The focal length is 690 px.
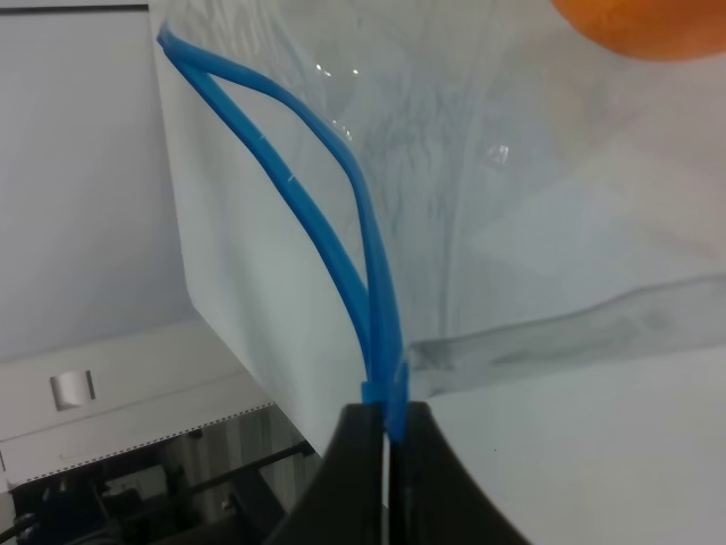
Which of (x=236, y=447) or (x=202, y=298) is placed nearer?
(x=202, y=298)

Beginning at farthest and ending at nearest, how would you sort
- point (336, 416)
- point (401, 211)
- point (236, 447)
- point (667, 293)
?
point (236, 447) → point (336, 416) → point (401, 211) → point (667, 293)

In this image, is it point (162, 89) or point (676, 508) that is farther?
point (162, 89)

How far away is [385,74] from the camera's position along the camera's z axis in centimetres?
34.7

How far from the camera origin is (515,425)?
31.7 cm

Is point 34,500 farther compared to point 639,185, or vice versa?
point 34,500

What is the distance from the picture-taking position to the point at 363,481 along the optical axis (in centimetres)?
9.0

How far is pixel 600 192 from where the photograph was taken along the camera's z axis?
247 millimetres

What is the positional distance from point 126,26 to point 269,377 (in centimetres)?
40.0

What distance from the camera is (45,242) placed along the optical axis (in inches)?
30.32

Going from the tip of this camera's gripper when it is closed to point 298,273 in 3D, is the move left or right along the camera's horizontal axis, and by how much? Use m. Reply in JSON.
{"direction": "left", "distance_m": 0.050}

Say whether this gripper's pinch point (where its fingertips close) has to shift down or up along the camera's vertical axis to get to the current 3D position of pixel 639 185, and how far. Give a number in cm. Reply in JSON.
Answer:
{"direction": "up", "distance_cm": 5.9}

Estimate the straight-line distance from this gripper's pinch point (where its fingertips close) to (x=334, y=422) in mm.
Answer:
379

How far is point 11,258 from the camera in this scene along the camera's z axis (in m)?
0.761

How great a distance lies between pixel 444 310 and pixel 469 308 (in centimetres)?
2.0

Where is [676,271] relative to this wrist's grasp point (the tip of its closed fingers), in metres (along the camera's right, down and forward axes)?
(0.099, -0.030, 0.108)

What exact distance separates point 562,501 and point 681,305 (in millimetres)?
114

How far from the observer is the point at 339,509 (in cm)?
8.4

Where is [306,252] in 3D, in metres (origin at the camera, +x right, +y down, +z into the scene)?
(-0.040, -0.014, 0.471)

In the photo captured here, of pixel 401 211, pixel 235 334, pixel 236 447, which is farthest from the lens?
pixel 236 447

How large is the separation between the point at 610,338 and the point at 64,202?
26.03 inches

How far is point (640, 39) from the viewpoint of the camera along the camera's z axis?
22.1 cm

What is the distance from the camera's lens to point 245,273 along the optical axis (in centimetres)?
58.9

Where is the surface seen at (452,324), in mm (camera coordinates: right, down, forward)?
(43, 25, 341)

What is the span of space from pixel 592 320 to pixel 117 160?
634mm

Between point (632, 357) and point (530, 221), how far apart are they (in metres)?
0.066

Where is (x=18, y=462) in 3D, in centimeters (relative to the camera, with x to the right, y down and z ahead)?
(-60.3, 32.9, 121.4)
